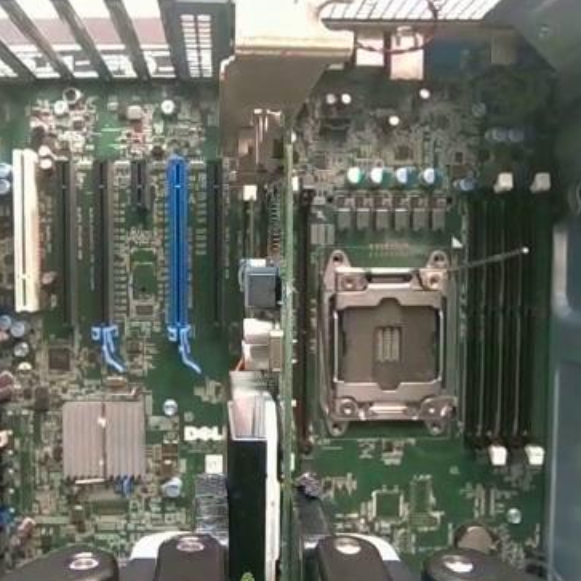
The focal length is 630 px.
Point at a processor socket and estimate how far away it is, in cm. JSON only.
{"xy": [380, 316], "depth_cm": 34.7}
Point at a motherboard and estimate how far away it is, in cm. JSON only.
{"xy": [138, 269], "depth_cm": 34.8}
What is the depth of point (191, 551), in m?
0.107
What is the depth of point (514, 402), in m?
0.350
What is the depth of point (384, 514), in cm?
35.6
